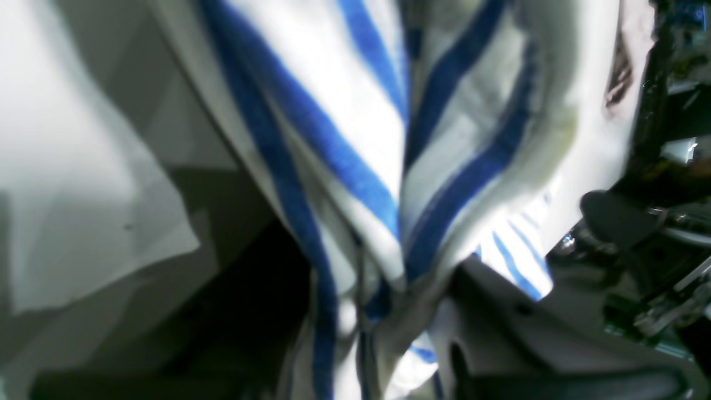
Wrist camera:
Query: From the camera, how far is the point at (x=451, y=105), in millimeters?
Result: 92
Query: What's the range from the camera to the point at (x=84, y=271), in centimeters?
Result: 6.9
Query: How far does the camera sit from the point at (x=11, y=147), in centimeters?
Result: 5.7
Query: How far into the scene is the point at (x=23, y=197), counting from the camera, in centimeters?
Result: 5.9
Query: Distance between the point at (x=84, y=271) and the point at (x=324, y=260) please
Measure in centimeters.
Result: 5.6
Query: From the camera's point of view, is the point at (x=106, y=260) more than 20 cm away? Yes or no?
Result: no
